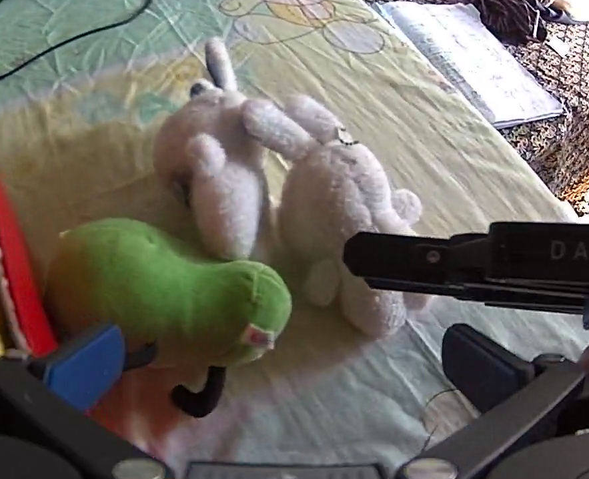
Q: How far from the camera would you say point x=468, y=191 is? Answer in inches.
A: 15.8 inches.
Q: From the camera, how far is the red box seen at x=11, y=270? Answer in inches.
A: 6.7 inches.
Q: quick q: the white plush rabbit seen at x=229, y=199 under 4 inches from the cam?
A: No.
